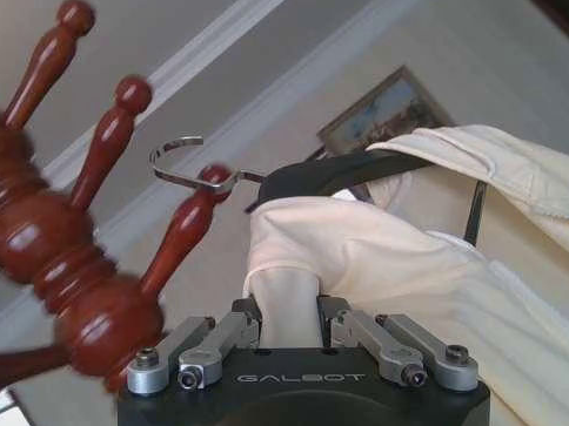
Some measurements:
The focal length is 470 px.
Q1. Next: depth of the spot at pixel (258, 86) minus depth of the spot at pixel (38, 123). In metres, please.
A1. about 1.13 m

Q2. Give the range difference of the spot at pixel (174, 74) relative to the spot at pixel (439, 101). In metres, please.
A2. about -0.84 m

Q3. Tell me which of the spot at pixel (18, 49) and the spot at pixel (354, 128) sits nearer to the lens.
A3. the spot at pixel (18, 49)

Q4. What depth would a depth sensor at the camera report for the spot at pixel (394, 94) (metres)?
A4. about 3.40 m

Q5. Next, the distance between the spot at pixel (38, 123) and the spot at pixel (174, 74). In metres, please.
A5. about 0.77 m

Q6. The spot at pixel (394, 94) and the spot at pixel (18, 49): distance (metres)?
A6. about 2.50 m

